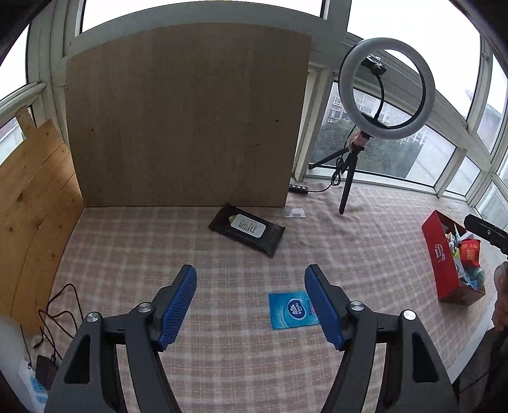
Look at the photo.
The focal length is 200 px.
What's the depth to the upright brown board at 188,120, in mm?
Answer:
332 mm
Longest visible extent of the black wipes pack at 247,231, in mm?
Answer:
146 mm
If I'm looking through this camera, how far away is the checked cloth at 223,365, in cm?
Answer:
23.0 cm
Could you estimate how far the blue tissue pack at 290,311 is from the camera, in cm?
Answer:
30.3 cm
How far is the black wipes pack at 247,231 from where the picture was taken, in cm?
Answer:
40.1 cm
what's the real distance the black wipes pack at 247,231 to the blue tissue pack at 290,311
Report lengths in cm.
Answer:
18.1 cm
